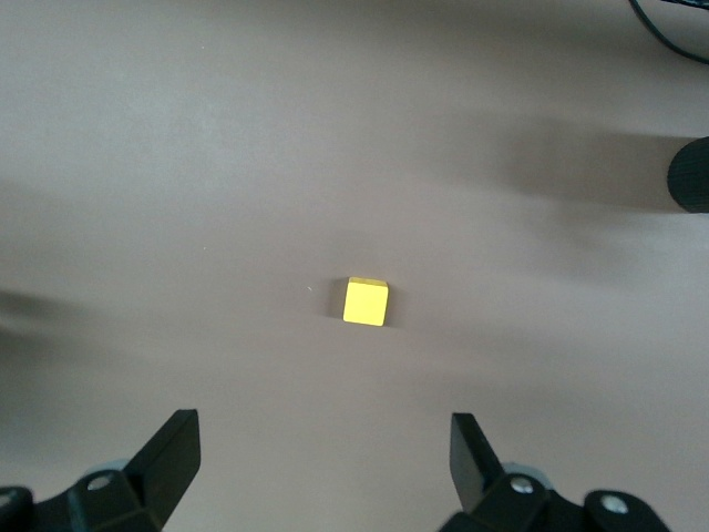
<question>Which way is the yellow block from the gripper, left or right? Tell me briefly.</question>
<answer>Looks like right.</answer>
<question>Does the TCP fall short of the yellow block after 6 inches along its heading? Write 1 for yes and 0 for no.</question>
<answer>1</answer>
